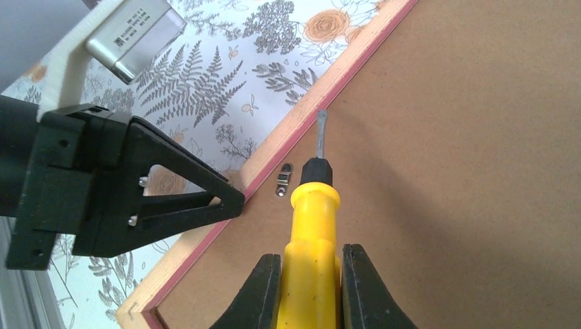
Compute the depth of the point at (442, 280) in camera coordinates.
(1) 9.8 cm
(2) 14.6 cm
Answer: 2
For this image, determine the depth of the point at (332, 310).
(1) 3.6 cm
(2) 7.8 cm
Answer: 2
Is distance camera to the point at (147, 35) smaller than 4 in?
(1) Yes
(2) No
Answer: 2
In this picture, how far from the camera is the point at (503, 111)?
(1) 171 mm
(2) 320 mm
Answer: 1
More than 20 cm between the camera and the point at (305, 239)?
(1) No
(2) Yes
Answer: 1
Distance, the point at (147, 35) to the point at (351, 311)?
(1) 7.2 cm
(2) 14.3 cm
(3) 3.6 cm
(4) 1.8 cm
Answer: 2
